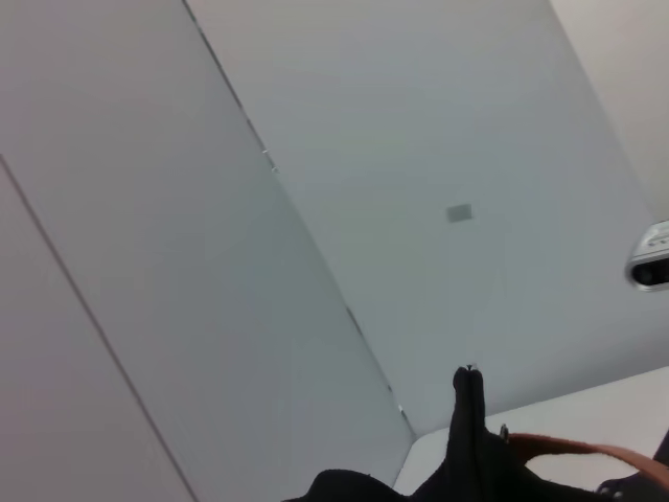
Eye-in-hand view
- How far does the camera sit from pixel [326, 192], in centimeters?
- Looks like 87.4 cm.
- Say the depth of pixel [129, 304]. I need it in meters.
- 0.561 m.
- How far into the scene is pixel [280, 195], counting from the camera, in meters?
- 0.877 m, roughly.
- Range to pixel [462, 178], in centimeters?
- Pixel [462, 178] sits about 81.9 cm away.
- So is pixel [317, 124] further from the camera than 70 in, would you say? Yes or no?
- no
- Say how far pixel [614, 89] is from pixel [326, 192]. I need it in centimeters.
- approx 37.3 cm
